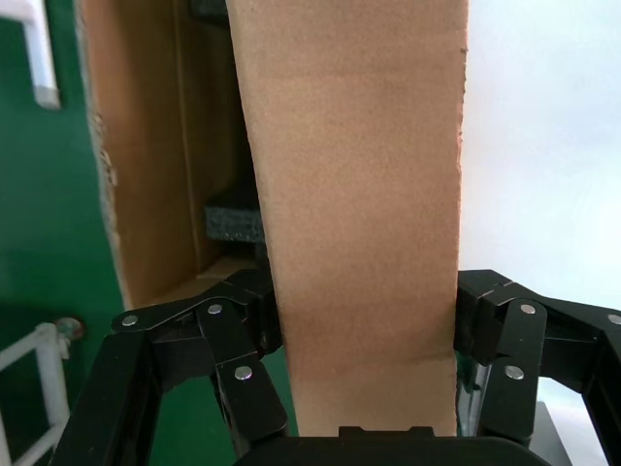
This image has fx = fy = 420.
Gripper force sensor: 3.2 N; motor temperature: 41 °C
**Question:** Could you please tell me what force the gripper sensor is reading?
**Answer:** 3.2 N

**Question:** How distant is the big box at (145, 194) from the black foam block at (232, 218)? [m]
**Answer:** 0.115 m

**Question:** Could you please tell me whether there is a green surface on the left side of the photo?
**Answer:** Yes, there is.

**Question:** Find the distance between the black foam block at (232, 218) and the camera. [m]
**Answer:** 0.534 m

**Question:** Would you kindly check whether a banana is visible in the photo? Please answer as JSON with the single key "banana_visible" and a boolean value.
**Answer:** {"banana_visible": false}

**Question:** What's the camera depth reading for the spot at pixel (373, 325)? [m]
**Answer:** 0.131 m

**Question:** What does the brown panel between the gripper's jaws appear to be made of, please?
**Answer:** Corrugated cardboard

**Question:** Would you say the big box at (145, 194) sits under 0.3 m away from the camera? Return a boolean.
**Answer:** False

